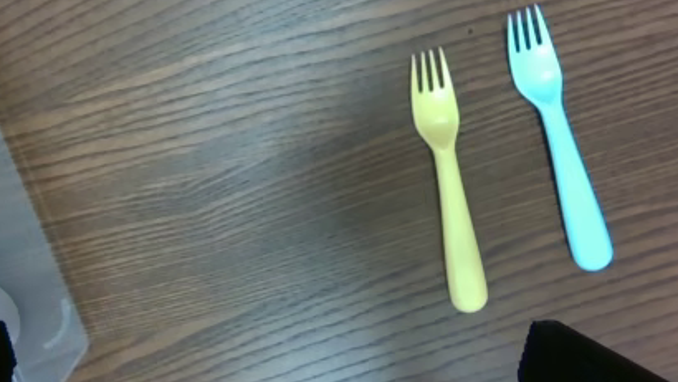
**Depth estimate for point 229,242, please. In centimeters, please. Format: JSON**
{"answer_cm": 34.0}

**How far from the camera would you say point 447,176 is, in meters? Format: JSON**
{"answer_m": 0.327}

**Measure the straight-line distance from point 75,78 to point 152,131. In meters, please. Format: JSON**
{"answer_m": 0.060}

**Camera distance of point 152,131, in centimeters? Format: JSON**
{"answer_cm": 32.3}

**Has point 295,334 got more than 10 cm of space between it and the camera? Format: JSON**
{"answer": true}

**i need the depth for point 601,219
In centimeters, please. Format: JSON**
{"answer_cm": 33.4}

